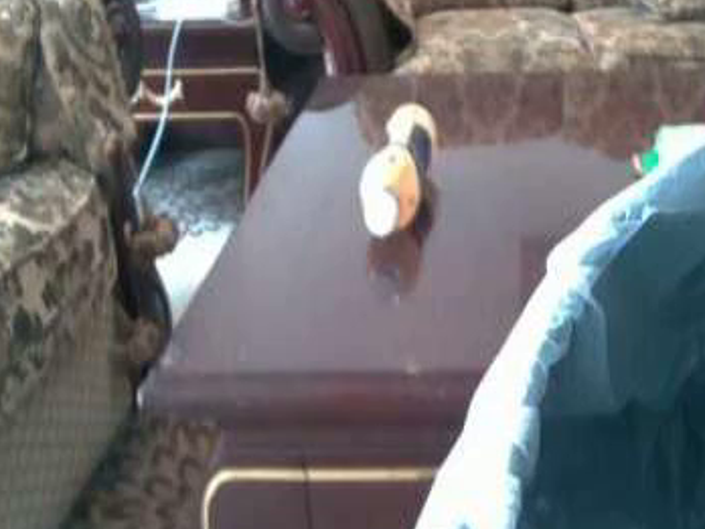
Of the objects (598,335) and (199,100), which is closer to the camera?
(598,335)

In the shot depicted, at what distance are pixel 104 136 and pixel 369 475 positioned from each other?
2.700 feet

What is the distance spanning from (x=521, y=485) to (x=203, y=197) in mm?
2208

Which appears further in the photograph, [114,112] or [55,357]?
[114,112]

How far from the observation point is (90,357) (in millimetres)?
1236

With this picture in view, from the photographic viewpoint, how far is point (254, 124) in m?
1.85

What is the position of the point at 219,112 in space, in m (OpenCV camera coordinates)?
(-0.355, -0.310, 1.897)

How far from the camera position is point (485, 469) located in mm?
169

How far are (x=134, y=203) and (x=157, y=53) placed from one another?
597mm

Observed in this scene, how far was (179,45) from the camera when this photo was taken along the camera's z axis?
186.1 cm

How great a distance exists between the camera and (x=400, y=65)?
171.8 cm

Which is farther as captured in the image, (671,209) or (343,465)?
(343,465)

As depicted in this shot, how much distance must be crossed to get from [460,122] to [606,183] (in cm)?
29.4

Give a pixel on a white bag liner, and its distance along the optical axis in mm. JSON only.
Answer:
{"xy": [491, 430], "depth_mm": 174}

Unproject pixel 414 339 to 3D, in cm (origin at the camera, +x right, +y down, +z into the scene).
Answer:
(5.6, 5.0, 58.5)

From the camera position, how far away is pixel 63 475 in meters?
1.19

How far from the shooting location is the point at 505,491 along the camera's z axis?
159 millimetres

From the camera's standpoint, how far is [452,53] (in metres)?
1.69
